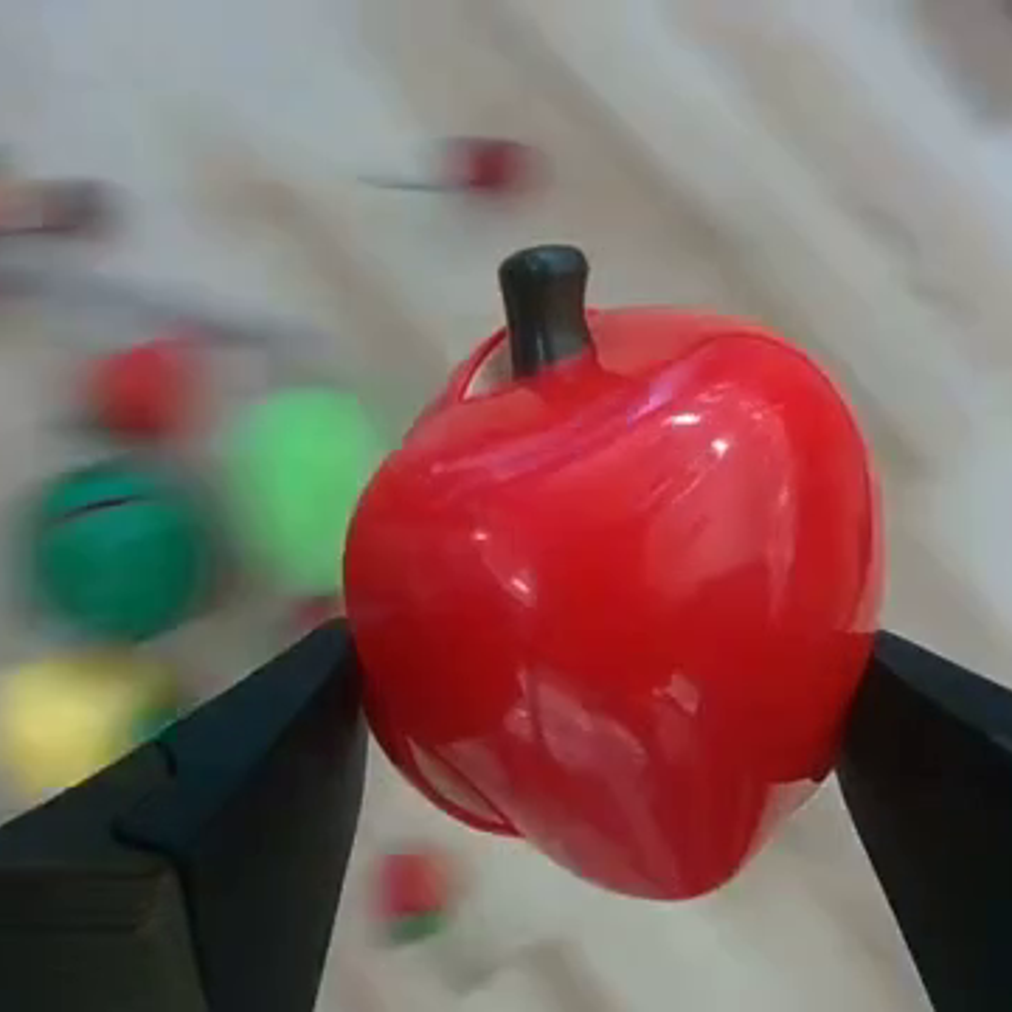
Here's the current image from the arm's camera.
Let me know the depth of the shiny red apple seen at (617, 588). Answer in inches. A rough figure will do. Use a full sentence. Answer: The distance between the lens and the shiny red apple seen at (617, 588) is 3 in.
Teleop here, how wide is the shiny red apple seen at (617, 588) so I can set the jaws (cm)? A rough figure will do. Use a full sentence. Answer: A grasp on the shiny red apple seen at (617, 588) requires a jaw opening of about 5 cm.
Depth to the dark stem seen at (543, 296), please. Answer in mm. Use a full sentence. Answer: The dark stem seen at (543, 296) sits 90 mm from the camera.
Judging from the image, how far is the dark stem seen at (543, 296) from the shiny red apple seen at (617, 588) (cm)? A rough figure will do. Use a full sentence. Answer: The direct distance between the dark stem seen at (543, 296) and the shiny red apple seen at (617, 588) works out to 3 cm.
